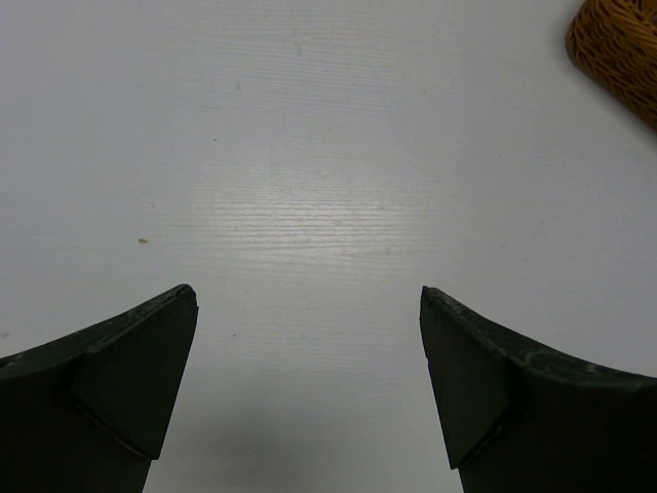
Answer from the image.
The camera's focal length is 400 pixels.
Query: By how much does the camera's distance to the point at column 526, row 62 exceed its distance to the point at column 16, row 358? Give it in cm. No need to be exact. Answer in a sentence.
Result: The extra depth of the point at column 526, row 62 over the point at column 16, row 358 is 30 cm.
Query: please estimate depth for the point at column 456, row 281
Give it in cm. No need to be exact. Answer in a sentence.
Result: Along the camera's viewing axis, the point at column 456, row 281 is 34 cm out.
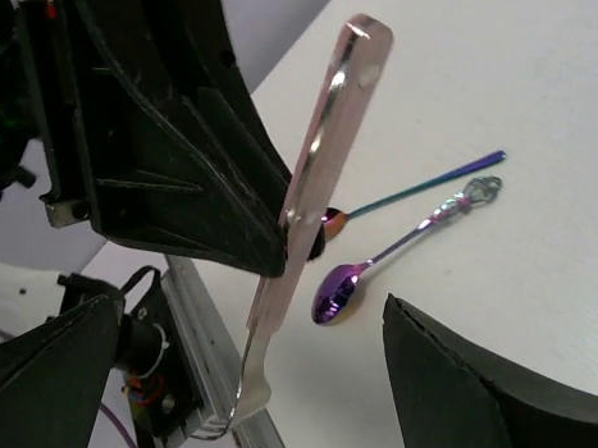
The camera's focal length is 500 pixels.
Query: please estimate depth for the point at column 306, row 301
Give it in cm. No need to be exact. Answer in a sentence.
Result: Along the camera's viewing axis, the point at column 306, row 301 is 49 cm out.
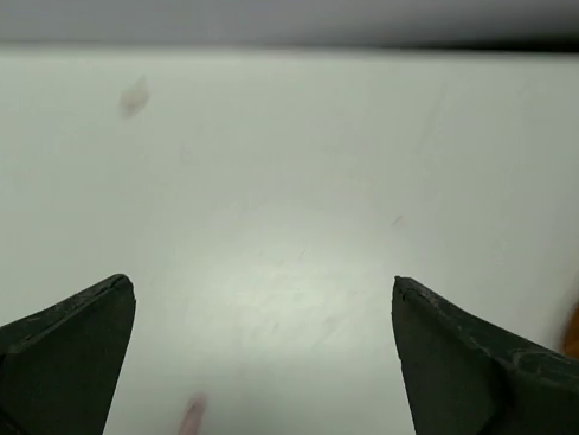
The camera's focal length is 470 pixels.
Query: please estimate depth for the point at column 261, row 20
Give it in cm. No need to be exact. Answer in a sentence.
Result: Along the camera's viewing axis, the point at column 261, row 20 is 44 cm out.
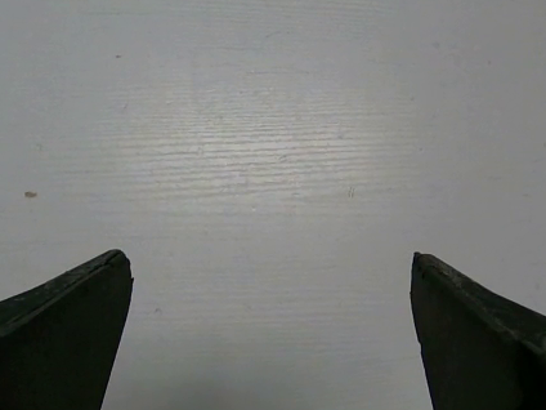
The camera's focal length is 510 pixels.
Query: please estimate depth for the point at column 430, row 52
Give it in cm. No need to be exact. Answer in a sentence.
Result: Along the camera's viewing axis, the point at column 430, row 52 is 35 cm out.
